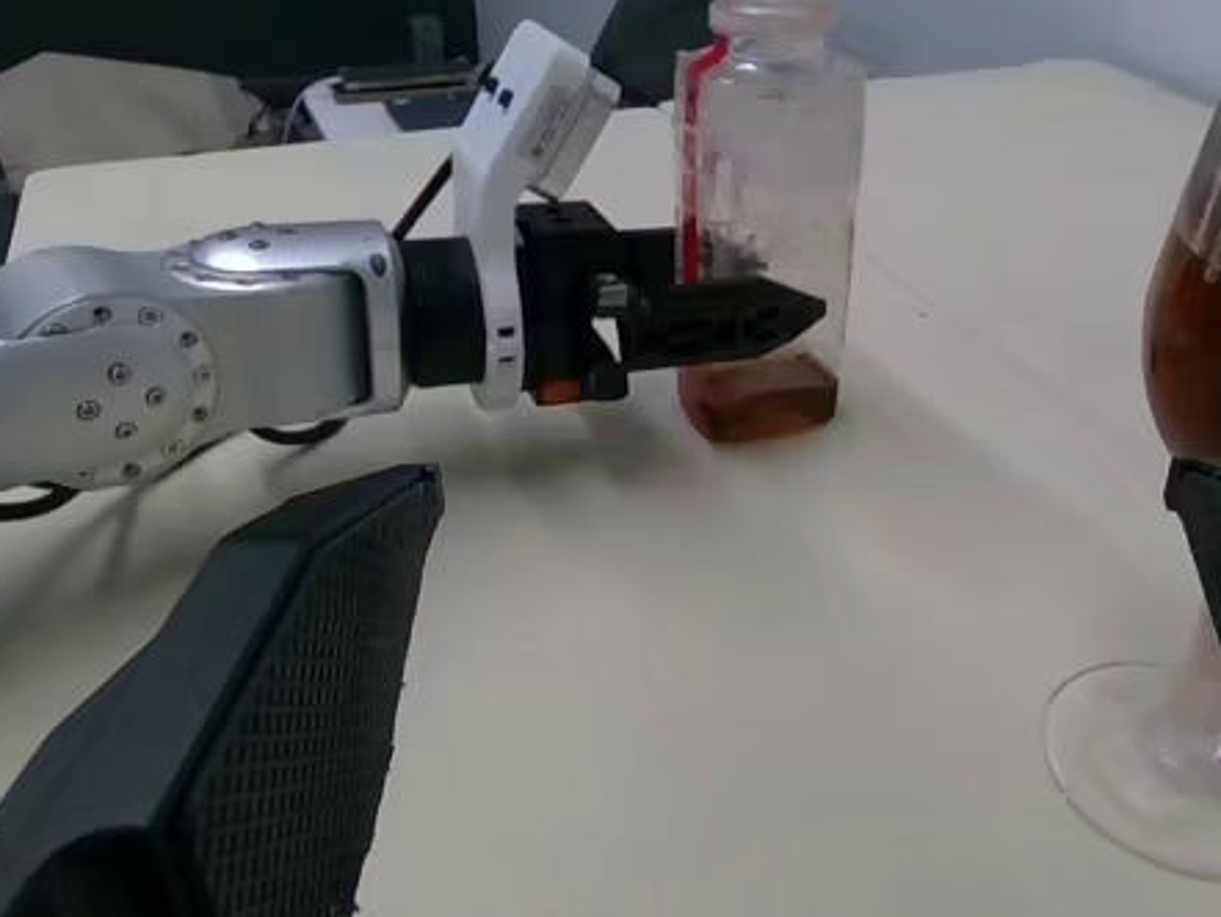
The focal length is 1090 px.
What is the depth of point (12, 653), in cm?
27.8
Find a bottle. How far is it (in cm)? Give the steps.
Location: (772, 106)
Edge pixels: (680, 204), (854, 204)
Apparent span = 854 − 680 = 174 px
Actual span ≈ 5.6 cm
Depth = focal length × actual span ÷ apparent span = 1090 × 5.6 ÷ 174 = 35.1 cm
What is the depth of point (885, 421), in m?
0.391
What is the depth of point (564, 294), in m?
0.327
